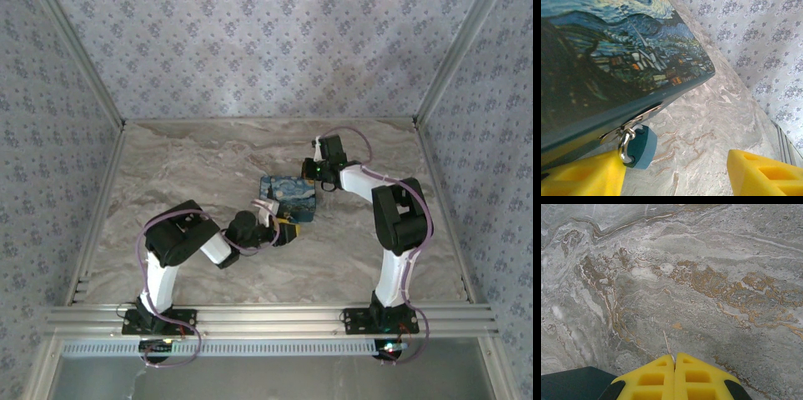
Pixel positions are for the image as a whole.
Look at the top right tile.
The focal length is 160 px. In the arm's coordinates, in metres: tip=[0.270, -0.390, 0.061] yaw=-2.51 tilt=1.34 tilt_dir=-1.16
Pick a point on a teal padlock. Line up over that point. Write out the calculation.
Teal padlock: pixel (641, 147)
Spot straight below the gripper: (635, 178)
Error right in the image ≈ -0.020 m (measured in the arm's xy plane; from this camera angle, the point appears right of the landing spot)
Error up in the image ≈ 0.003 m
Image right, in the arm's axes = (cos(yaw), sin(yaw)) = (cos(-2.51), sin(-2.51)) = (-0.807, -0.590)
Image up, in the arm's axes = (-sin(yaw), cos(yaw)) = (0.590, -0.807)
Move = error right × image right + error up × image up = -0.020 × (-0.807, -0.590) + 0.003 × (0.590, -0.807) = (0.018, 0.009) m
New position = tip + move = (0.270, -0.390) + (0.018, 0.009) = (0.288, -0.381) m
Length of the move = √(0.018² + 0.009²) = 0.02012 m
Lined up to begin with (within 0.02 m)? 0.02012 ≥ 0.02, so no
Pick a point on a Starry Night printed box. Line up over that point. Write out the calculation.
Starry Night printed box: pixel (622, 61)
Spot straight below the gripper: (635, 178)
Error right in the image ≈ -0.054 m
Error up in the image ≈ 0.005 m
Image right, in the arm's axes = (cos(yaw), sin(yaw)) = (cos(-2.51), sin(-2.51)) = (-0.807, -0.590)
Image up, in the arm's axes = (-sin(yaw), cos(yaw)) = (0.590, -0.807)
Move = error right × image right + error up × image up = -0.054 × (-0.807, -0.590) + 0.005 × (0.590, -0.807) = (0.047, 0.028) m
New position = tip + move = (0.270, -0.390) + (0.047, 0.028) = (0.317, -0.362) m
Length of the move = √(0.047² + 0.028²) = 0.055 m
Lined up to begin with (within 0.02 m)? 0.055 ≥ 0.02, so no
